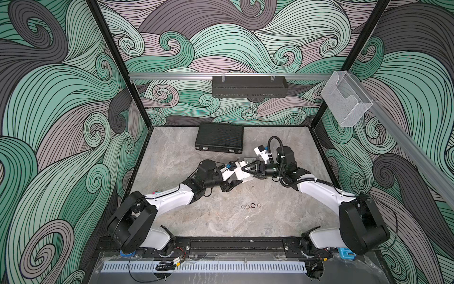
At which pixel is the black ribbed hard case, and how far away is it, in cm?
(217, 140), 112.5 cm
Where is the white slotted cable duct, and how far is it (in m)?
(202, 267), 0.709 m
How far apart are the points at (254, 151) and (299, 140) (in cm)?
52.6
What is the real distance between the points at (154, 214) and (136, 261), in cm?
45.9
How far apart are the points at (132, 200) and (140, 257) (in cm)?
44.7
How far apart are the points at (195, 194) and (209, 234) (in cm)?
29.1
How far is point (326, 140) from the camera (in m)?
1.130
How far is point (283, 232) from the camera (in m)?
0.795
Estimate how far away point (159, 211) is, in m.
0.481
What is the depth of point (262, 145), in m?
0.789
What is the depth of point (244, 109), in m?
1.181
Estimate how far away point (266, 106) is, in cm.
116.4
